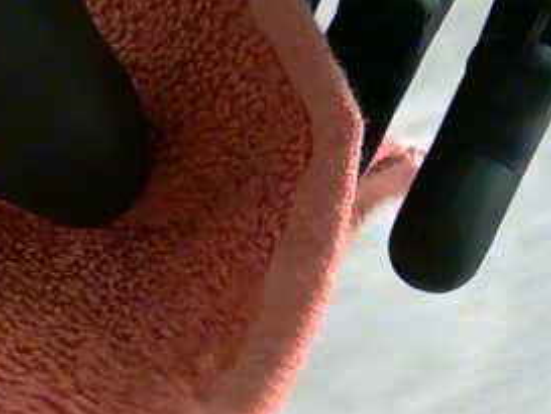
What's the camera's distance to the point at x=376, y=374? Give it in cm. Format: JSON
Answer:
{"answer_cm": 66.8}
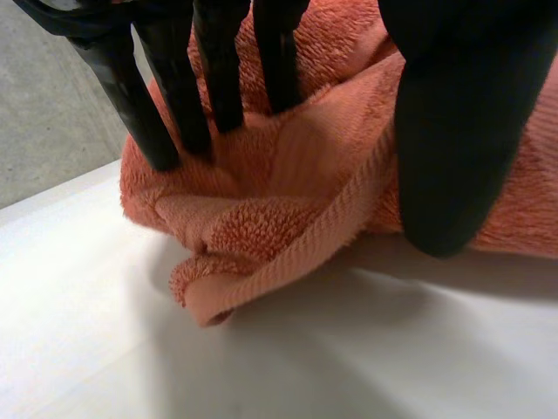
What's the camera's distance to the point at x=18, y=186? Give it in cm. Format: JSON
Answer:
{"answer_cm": 54.6}
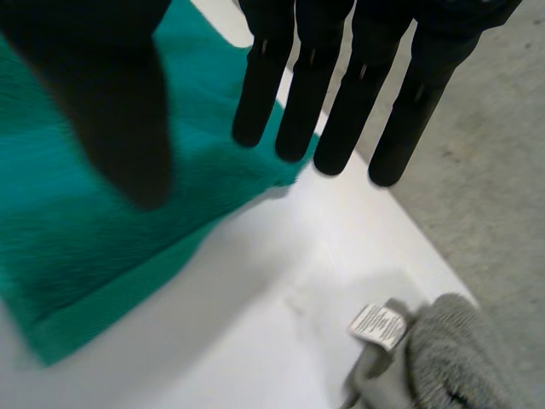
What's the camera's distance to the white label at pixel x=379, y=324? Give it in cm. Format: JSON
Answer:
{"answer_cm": 26.2}
